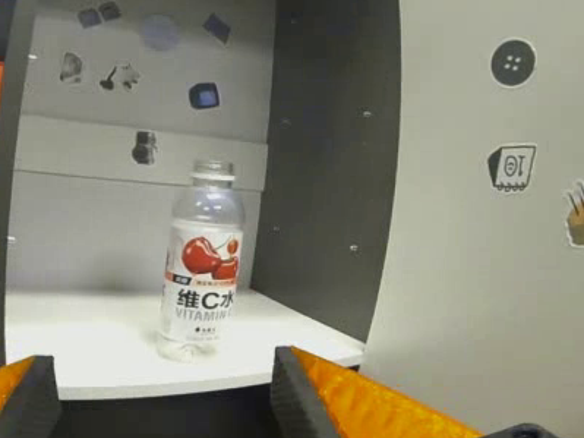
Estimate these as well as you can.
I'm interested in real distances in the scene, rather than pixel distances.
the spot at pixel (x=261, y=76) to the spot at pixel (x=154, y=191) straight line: 242 millimetres.
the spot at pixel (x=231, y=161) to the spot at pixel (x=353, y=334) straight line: 305 millimetres.
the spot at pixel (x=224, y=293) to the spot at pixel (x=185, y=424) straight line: 294 millimetres.
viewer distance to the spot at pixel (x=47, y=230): 508 millimetres.
